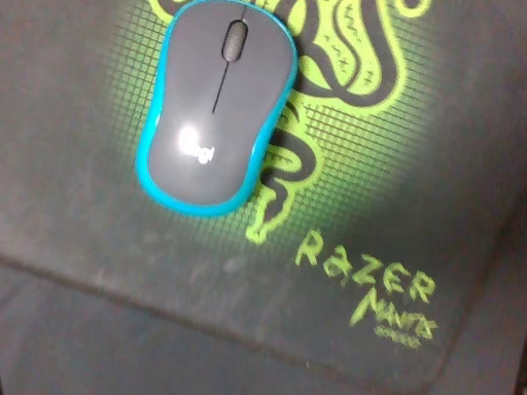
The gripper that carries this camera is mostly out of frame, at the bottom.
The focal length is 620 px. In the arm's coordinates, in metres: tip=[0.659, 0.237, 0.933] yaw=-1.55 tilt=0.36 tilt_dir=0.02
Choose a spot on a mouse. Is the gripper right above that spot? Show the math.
Mouse: pixel (229, 60)
Going straight down, the gripper lands at: (237, 272)
Error right in the picture ~ -0.004 m
Error up in the picture ~ 0.085 m
Picture right, in the arm's axes = (cos(yaw), sin(yaw)) = (cos(-1.55), sin(-1.55)) = (0.021, -1.000)
Picture up, in the arm's axes = (-sin(yaw), cos(yaw)) = (1.000, 0.021)
Move = error right * picture right + error up * picture up = -0.004 * (0.021, -1.000) + 0.085 * (1.000, 0.021) = (0.085, 0.006) m
Target = tip + move = (0.659, 0.237) + (0.085, 0.006) = (0.744, 0.243) m
Distance to move = sqrt(0.085**2 + 0.006**2) = 0.085 m
Lined up (within 0.02 m)? 0.085 >= 0.02, so no
